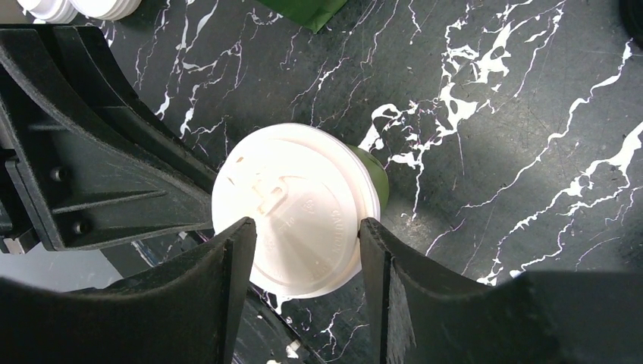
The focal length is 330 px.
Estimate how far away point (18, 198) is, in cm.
15.2
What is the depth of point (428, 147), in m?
0.24
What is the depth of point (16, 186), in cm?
14.5
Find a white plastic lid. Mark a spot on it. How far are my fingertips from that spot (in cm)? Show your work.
Where the fingertips would meet: pixel (304, 224), depth: about 14.9 cm
White plastic lid: pixel (293, 182), depth: about 14.8 cm
Ahead = object depth - fingertip depth = 14.8 - 14.9 = -0.1 cm
Right of the fingertips: about -0.5 cm
Down from the fingertips: about -1.9 cm
Total distance = sqrt(ahead^2 + right^2 + down^2) = sqrt((-0.1)^2 + (-0.5)^2 + (-1.9)^2) = 2.0 cm
